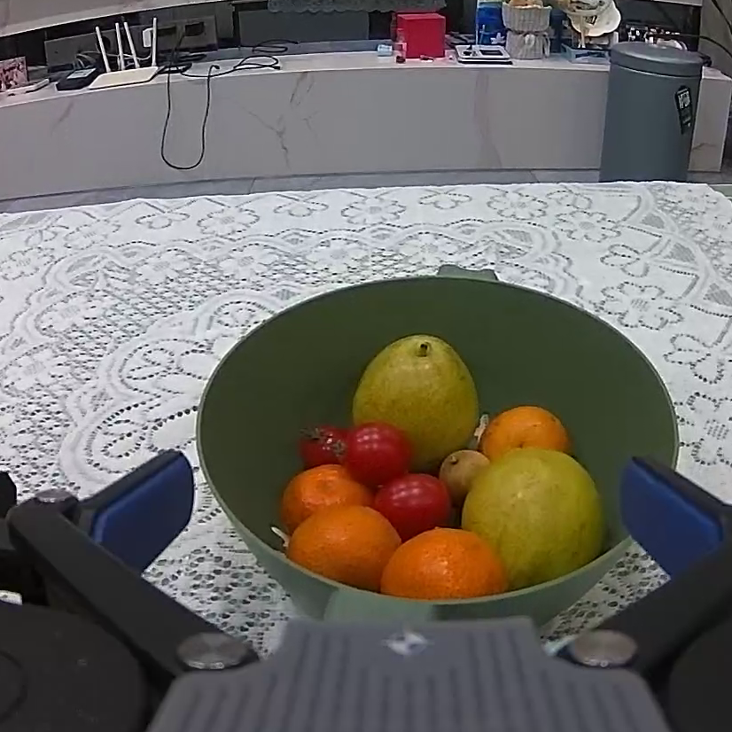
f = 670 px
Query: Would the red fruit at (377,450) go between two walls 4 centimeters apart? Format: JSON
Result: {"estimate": true}
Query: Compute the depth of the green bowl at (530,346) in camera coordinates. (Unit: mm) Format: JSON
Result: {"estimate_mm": 339}
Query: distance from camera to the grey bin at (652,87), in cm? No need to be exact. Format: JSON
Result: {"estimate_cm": 153}
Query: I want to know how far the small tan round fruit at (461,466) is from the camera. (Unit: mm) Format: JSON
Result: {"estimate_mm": 294}
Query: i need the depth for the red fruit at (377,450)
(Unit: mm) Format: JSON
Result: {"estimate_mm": 282}
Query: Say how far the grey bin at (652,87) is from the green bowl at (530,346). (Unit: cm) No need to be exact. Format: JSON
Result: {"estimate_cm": 142}
